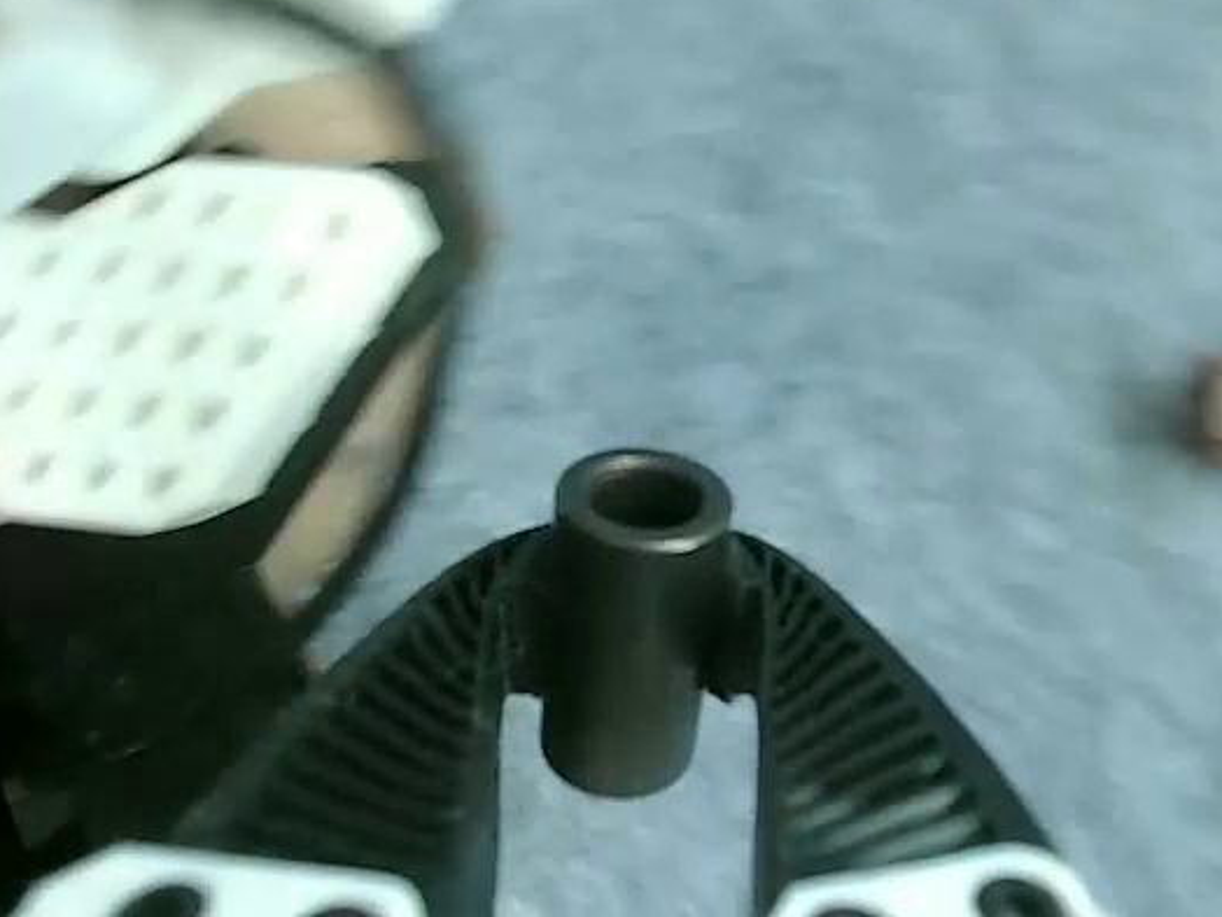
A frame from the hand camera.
How broad is the black sleeve at <635, 624>? A rough figure will do.
=> 2 centimetres
Longest visible extent of the black sleeve at <635, 624>? A rough figure will do.
=> 4 centimetres
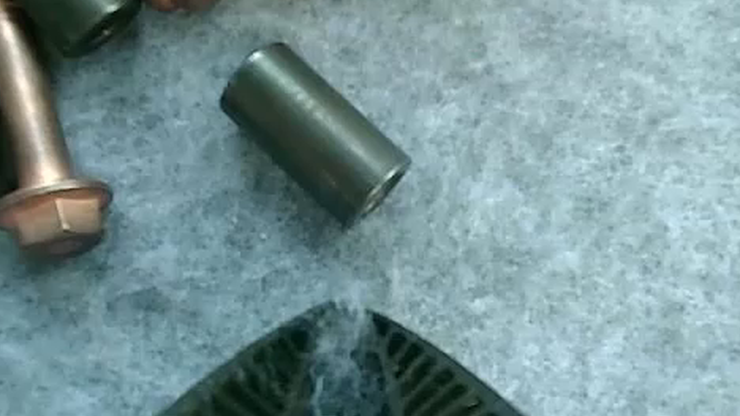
Longest visible extent of the lone sleeve at <312, 135>? A rough figure will do.
=> 4 centimetres
